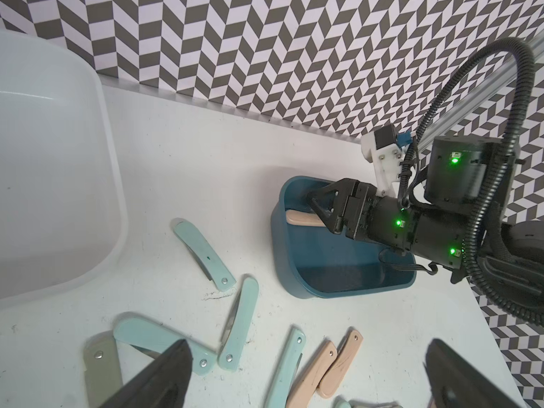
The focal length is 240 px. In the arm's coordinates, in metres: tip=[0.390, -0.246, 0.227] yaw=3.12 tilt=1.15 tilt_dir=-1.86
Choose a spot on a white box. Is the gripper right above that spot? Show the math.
White box: pixel (31, 168)
Where the gripper would land: (196, 368)
Offset right in the image ≈ -0.199 m
Offset up in the image ≈ 0.157 m
Image right, in the arm's axes = (cos(yaw), sin(yaw)) = (cos(3.12), sin(3.12)) = (-1.000, 0.022)
Image up, in the arm's axes = (-sin(yaw), cos(yaw)) = (-0.022, -1.000)
Move = offset right · image right + offset up · image up = -0.199 · (-1.000, 0.022) + 0.157 · (-0.022, -1.000) = (0.196, -0.161) m
New position = tip + move = (0.390, -0.246) + (0.196, -0.161) = (0.586, -0.407) m
Distance to move = √(0.196² + (-0.161)²) = 0.254 m
Lined up (within 0.02 m)? 0.254 ≥ 0.02, so no
